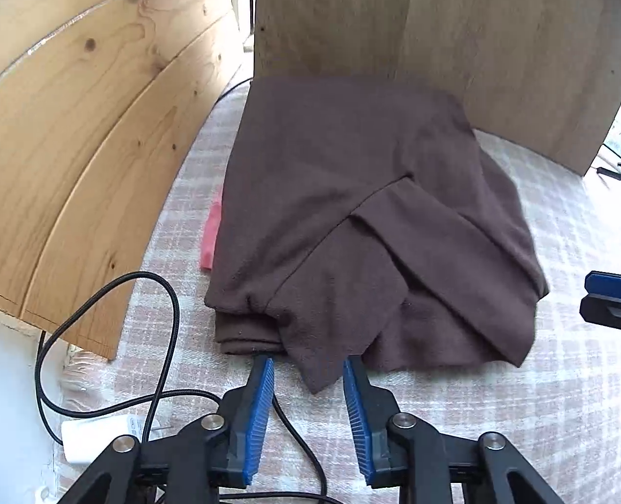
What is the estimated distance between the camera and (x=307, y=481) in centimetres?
15.6

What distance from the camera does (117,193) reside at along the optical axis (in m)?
0.203

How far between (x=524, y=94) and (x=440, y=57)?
134 mm

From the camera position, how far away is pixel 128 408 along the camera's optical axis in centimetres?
16.7

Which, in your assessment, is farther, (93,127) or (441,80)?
(441,80)

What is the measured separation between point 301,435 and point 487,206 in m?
0.217

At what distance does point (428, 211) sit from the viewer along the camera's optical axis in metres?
0.193

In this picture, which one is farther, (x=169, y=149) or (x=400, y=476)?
(x=169, y=149)

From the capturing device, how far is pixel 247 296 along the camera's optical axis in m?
0.179

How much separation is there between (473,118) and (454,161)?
0.615 feet

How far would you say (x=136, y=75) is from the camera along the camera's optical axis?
19.4 cm

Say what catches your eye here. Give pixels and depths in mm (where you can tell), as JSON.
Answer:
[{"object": "folded dark brown garment", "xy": [363, 227], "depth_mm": 192}, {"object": "plain wooden panel", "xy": [485, 36]}, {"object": "white charger", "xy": [98, 438]}]

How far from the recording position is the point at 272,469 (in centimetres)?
15.8

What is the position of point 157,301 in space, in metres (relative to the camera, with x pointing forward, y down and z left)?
(0.209, 0.036, 0.118)

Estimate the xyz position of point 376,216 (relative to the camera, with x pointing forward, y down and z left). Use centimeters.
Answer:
(19.0, -2.3, -4.2)

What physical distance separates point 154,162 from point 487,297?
0.296 m

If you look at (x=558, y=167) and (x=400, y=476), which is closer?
(x=400, y=476)

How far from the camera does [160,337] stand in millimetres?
194
